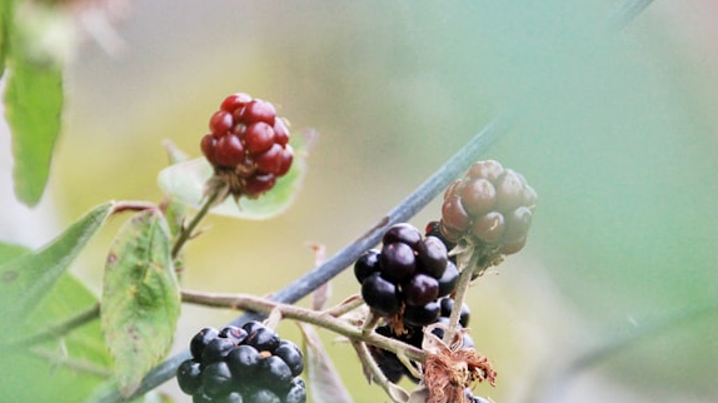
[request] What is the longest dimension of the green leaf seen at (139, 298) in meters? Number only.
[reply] 0.025
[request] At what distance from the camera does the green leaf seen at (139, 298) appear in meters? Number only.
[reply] 0.240
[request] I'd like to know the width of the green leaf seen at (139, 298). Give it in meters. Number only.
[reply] 0.011
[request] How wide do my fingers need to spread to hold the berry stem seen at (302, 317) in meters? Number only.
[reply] 0.002
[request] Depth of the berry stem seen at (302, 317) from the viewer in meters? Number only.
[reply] 0.234
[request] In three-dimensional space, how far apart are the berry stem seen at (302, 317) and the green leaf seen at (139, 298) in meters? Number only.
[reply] 0.023
